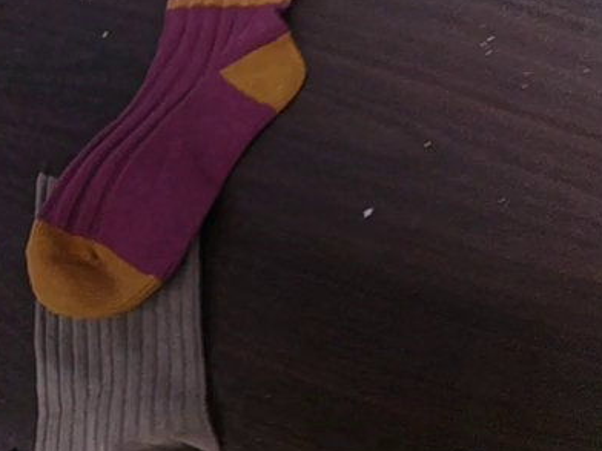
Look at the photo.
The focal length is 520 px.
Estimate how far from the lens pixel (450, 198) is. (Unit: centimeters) 25.8 centimeters
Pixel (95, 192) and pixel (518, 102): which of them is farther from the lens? pixel (518, 102)
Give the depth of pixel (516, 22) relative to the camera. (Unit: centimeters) 31.6 centimeters
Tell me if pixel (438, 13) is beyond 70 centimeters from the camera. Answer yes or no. no
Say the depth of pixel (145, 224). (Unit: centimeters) 23.1 centimeters
